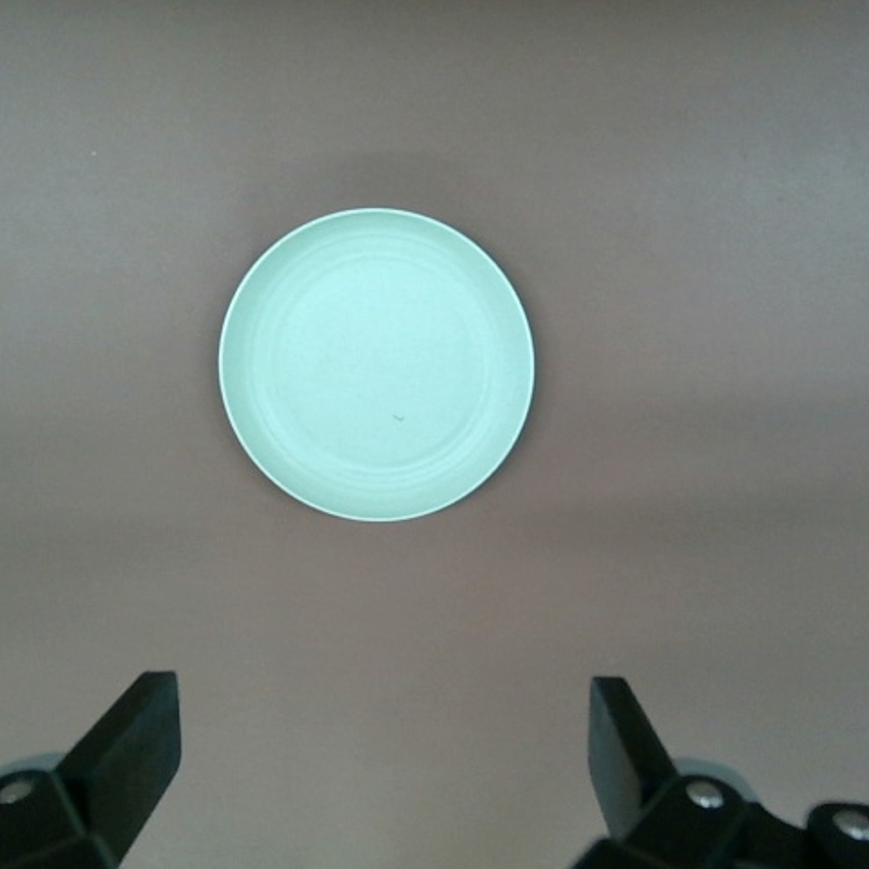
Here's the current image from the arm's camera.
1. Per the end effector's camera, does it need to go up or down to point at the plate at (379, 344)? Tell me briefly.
Up, as the camera sees it.
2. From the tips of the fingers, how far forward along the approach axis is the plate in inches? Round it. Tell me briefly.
Approx. 15 inches.
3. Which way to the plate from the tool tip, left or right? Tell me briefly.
Left for the plate.
